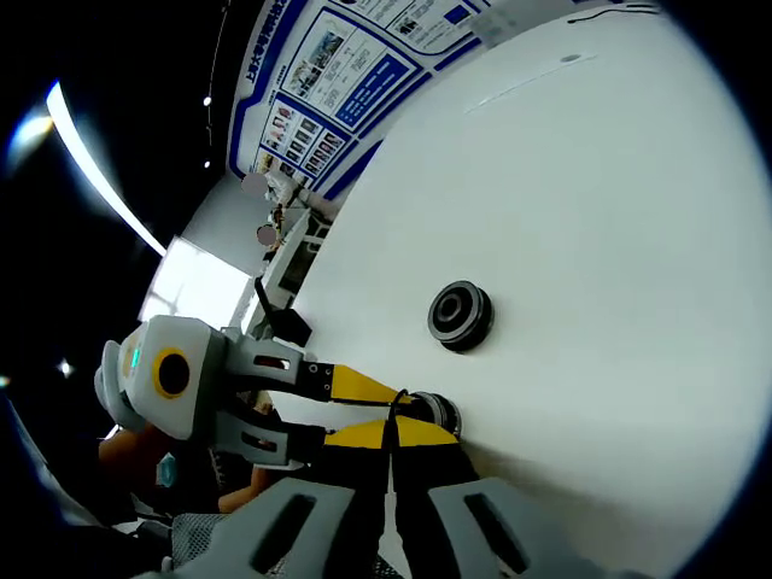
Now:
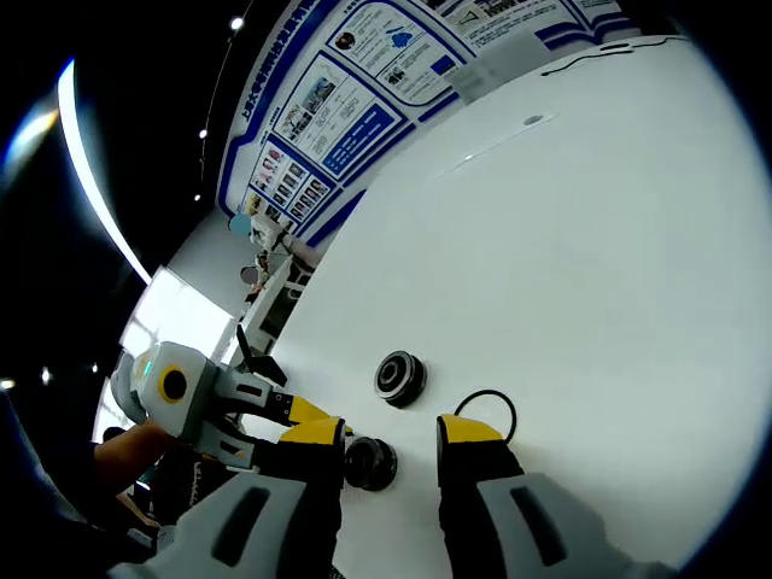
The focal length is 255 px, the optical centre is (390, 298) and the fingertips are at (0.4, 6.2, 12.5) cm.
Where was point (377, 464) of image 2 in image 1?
[439, 425]
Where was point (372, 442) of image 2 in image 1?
[430, 398]
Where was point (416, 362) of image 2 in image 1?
[484, 295]
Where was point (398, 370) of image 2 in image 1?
[462, 305]
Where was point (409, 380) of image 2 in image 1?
[477, 317]
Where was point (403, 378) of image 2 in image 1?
[469, 314]
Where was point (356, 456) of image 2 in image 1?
[414, 413]
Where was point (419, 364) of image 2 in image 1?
[486, 298]
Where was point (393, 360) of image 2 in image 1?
[454, 292]
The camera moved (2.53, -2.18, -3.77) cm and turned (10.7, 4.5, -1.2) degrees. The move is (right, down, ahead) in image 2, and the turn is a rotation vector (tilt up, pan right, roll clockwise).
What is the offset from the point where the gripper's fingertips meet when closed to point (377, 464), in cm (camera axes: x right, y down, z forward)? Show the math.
In image 1: (439, 425)
Lens distortion: too large to triangulate
Depth: about 14.6 cm
Right of the camera: about -0.9 cm
Down from the camera: about 11.2 cm
From the fingertips = (right, down, depth) - fingertips = (-0.9, 11.2, 14.6) - (0.4, 6.2, 12.5) = (-1.3, 5.0, 2.1) cm
Would the fingertips close on that exact spot? no
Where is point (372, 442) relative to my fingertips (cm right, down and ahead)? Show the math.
In image 1: (430, 398)
Lens distortion: too large to triangulate
Depth: about 16.2 cm
Right of the camera: about -1.3 cm
Down from the camera: about 10.3 cm
From the fingertips = (right, down, depth) - fingertips = (-1.3, 10.3, 16.2) - (0.4, 6.2, 12.5) = (-1.7, 4.1, 3.7) cm
Would the fingertips close on that exact spot? no
